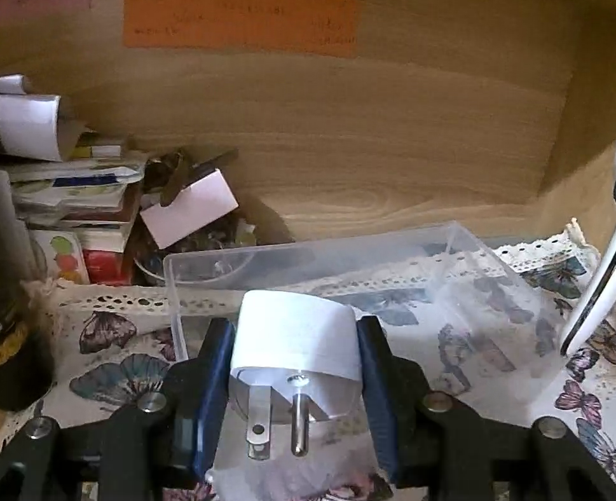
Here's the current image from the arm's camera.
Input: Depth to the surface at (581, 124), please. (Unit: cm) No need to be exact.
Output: 40 cm
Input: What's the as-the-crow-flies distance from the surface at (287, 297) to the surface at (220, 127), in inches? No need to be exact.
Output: 10 in
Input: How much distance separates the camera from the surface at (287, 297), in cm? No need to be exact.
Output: 12 cm
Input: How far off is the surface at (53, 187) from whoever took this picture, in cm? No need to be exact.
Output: 21 cm
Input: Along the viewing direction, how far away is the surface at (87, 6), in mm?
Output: 236 mm
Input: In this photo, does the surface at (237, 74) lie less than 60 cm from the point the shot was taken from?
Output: Yes
